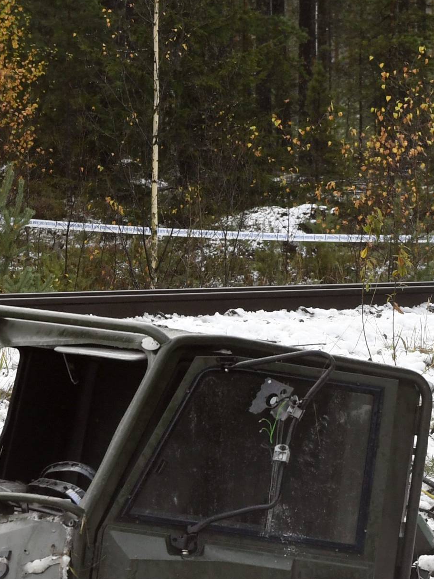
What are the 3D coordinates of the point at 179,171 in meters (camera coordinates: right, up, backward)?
(-0.66, 2.06, -41.74)

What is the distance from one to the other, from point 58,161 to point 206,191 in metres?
9.76

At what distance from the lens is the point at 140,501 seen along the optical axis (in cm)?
846

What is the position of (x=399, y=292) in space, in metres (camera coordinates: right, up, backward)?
(1.81, -0.03, -23.54)

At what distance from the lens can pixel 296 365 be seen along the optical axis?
9.00 m

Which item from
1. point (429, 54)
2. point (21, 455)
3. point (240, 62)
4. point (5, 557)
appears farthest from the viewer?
point (429, 54)

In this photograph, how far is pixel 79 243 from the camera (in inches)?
1413

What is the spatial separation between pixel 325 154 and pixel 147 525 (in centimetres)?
3935

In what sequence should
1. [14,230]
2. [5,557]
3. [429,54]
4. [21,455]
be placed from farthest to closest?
[429,54] → [14,230] → [21,455] → [5,557]

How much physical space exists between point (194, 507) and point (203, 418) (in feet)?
1.10

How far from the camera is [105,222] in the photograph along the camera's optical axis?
43.3 meters

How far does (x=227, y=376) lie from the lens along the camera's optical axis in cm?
885

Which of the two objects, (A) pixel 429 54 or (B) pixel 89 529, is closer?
(B) pixel 89 529

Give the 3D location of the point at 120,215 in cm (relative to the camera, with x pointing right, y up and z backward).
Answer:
(-168, 129, -4142)

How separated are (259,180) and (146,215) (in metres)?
3.75

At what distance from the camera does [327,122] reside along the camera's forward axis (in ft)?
155

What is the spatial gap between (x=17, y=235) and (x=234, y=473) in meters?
17.5

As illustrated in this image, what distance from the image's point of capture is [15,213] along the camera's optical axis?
26.1 metres

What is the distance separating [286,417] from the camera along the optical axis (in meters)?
8.40

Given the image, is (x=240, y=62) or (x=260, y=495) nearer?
(x=260, y=495)

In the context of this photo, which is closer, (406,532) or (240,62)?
(406,532)

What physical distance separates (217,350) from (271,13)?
2408 inches

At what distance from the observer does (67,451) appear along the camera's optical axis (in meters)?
12.5
